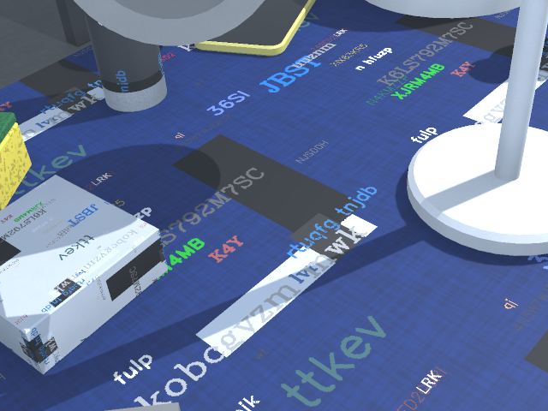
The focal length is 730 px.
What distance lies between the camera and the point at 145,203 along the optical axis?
41.8 cm

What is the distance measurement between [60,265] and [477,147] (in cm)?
23.5

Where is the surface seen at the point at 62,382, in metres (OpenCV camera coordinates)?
(-0.094, 0.079, 0.324)

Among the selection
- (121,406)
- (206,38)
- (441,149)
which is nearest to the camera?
(121,406)

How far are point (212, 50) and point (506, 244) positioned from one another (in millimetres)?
287

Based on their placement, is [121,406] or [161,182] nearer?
[121,406]

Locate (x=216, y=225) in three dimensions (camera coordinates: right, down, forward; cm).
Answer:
(-3.2, 1.1, 39.9)

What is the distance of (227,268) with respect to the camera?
373mm

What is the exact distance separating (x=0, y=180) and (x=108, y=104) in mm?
113

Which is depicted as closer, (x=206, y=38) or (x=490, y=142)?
(x=206, y=38)

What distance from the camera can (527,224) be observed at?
14.28 inches

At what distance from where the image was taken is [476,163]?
40.3 centimetres

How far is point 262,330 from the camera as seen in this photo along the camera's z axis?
0.339 metres

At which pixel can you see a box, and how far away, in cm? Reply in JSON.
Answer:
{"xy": [50, 270], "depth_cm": 33.7}

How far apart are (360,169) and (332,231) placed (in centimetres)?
5.6

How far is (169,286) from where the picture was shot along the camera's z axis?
365 millimetres

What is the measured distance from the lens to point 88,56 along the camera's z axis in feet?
1.846

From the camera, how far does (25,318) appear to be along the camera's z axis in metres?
0.314
